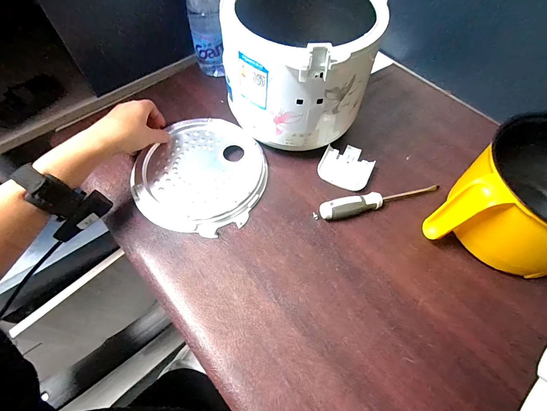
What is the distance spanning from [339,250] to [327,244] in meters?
0.018

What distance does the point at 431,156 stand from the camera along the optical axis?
19.62 inches

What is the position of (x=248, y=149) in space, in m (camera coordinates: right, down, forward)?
(-0.040, -0.087, 0.466)

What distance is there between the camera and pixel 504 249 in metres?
0.353

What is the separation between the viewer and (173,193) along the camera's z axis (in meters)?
0.425

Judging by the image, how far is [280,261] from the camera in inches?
15.29

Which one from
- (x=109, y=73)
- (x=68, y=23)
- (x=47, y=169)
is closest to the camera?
(x=47, y=169)

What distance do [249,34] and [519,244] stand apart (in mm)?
391

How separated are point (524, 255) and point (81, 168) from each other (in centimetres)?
52.7

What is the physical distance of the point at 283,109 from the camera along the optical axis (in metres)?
0.387

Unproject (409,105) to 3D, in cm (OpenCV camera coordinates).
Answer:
(25.5, -18.8, 55.8)

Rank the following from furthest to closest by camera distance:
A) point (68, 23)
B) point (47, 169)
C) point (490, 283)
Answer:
point (68, 23) > point (490, 283) > point (47, 169)

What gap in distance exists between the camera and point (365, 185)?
17.50 inches

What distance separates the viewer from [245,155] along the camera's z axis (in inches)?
18.17

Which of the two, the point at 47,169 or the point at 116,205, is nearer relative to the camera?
the point at 47,169

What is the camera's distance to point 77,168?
13.54 inches

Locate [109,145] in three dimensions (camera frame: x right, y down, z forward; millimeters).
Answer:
(-200, -74, 364)

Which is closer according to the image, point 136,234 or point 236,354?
point 236,354

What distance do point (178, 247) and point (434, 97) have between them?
54.8 centimetres

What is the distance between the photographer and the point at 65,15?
0.421m

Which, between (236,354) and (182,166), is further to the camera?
(182,166)

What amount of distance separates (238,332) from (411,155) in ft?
1.269

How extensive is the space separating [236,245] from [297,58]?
239 mm
